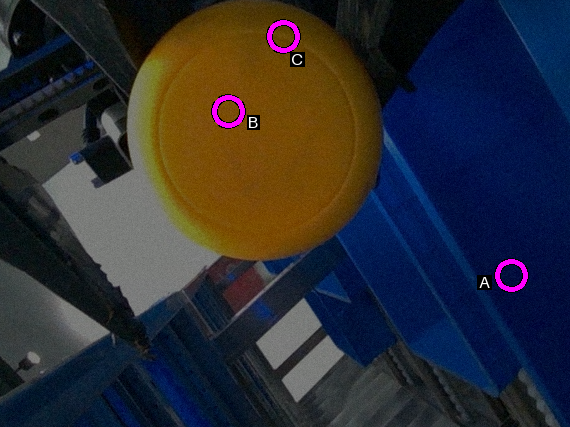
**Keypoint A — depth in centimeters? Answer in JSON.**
{"answer_cm": 45.6}

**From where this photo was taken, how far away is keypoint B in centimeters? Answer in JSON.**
{"answer_cm": 7.1}

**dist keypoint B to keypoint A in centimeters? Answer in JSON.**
{"answer_cm": 45.1}

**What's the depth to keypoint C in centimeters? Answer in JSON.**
{"answer_cm": 7.0}

